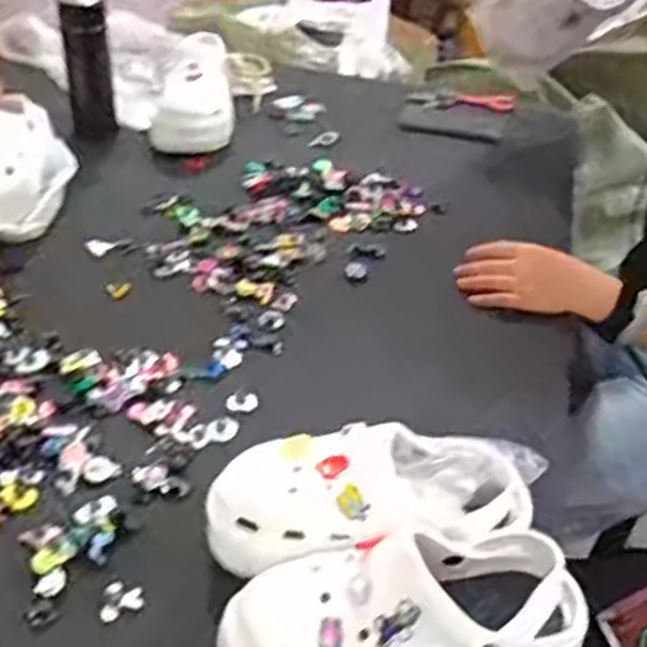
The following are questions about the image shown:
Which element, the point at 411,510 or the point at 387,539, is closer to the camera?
the point at 387,539

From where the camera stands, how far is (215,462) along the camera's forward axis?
785 mm

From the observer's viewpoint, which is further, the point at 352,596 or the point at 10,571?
the point at 10,571

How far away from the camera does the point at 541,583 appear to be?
0.64 metres

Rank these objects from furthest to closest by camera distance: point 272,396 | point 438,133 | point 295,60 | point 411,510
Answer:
point 295,60 → point 438,133 → point 272,396 → point 411,510

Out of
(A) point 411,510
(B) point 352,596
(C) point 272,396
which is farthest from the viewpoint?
(C) point 272,396

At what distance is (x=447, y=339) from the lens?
3.597 feet

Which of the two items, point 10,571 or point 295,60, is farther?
point 295,60

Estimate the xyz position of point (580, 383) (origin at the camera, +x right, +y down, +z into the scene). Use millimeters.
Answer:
(323, 75, 1070)

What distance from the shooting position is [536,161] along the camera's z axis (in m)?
1.25

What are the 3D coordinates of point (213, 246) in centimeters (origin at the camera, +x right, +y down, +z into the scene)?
(-13.0, -9.3, 104.2)

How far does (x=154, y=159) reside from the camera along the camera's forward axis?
123.5cm

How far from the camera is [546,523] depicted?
1.15 m

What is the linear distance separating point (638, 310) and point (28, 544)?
0.68 meters

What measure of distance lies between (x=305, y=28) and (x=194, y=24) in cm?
19.3

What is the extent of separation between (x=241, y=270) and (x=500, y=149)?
0.48m

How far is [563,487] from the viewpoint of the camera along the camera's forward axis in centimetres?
113.7

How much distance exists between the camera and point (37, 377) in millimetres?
858

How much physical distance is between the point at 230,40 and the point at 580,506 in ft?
3.17

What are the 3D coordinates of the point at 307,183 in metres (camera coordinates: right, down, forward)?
(-0.021, -0.186, 1.146)

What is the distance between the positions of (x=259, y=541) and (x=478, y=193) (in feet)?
2.48

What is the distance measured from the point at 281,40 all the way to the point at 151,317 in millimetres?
762

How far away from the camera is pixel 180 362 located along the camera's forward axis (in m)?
0.88
